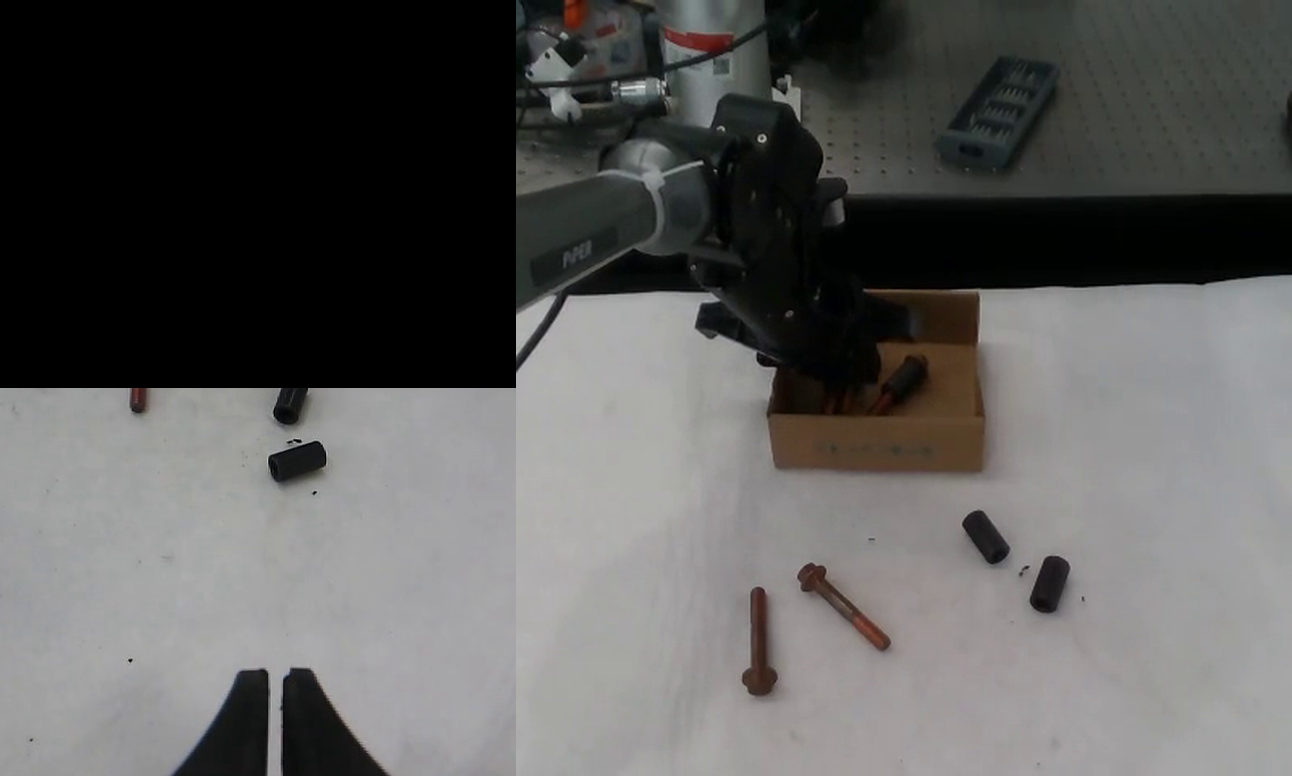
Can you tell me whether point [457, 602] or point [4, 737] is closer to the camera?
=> In the comparison between point [457, 602] and point [4, 737], the closer to the camera is point [4, 737].
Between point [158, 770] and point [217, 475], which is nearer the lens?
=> In the comparison between point [217, 475] and point [158, 770], the closer to the camera is point [158, 770].
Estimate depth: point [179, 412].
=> Seen from the camera, point [179, 412] lies at a depth of 14.6 inches.
